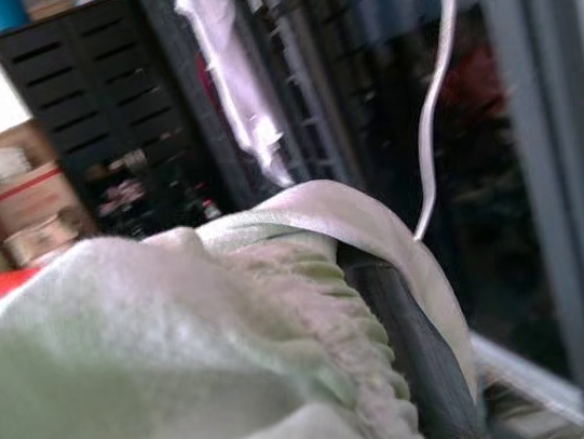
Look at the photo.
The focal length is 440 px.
**Estimate the camera's range to the spot at pixel (537, 108). Measure in centimetres. Tell me briefly.**
Looks like 51.6 centimetres.

**Find the depth of the spot at pixel (505, 87). Measure in centimetres. Tell me briefly.**
It's about 53.9 centimetres away.

**Estimate the camera's range to the spot at pixel (187, 421). Measure in centimetres. Tell me briefly.**
Around 6.7 centimetres.

**distance from the spot at pixel (110, 408) to the spot at pixel (160, 289) (centimetres)? Tell me briefly.**
I get 2.0 centimetres.

**What's the distance between the spot at pixel (330, 154) and the spot at pixel (187, 421) (centimetres)? Tell me briefly.**
~108.9 centimetres

**What's the range from the camera to the spot at pixel (160, 289) (centimetres)? Tell me briefly.**
The spot at pixel (160, 289) sits about 7.2 centimetres away.

**As seen in the photo, which lies farther from the camera: the spot at pixel (330, 154) or the spot at pixel (316, 267)? Tell me briefly.**
Looks like the spot at pixel (330, 154).

**camera to the spot at pixel (110, 408) distance pls
Measure in centimetres. Tell me briefly.**
Maybe 6.8 centimetres.

